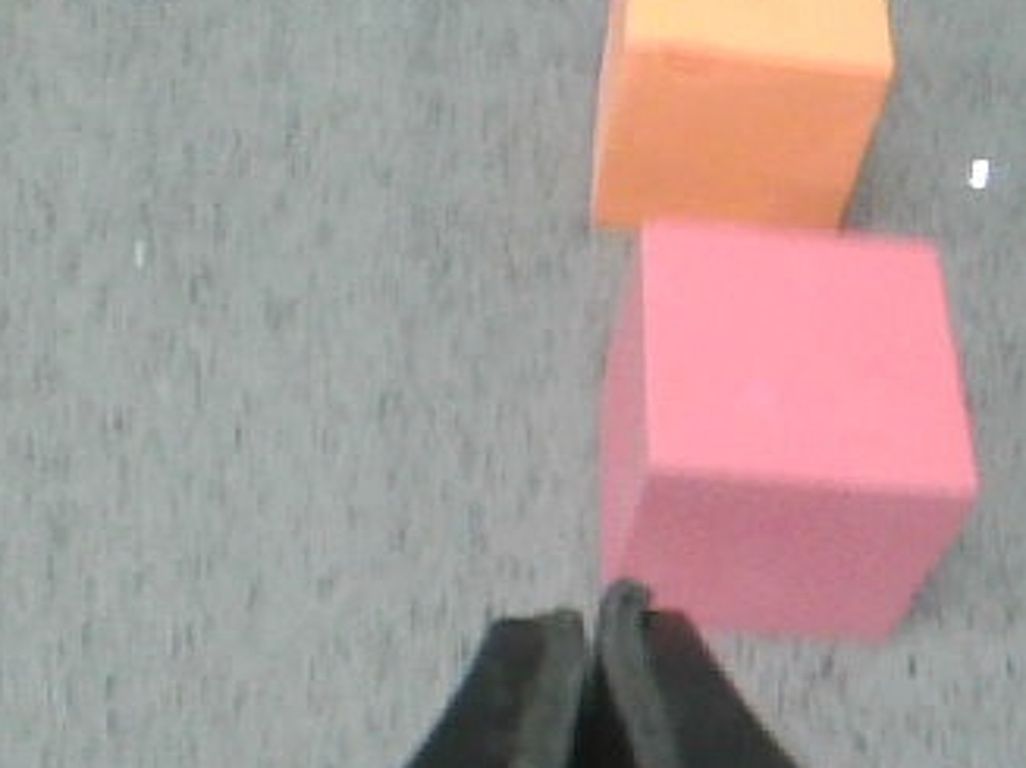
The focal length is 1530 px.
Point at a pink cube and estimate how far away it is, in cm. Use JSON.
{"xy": [789, 443], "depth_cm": 27.0}
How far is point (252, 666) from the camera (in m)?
0.297
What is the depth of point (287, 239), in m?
0.363
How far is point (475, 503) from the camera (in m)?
0.325
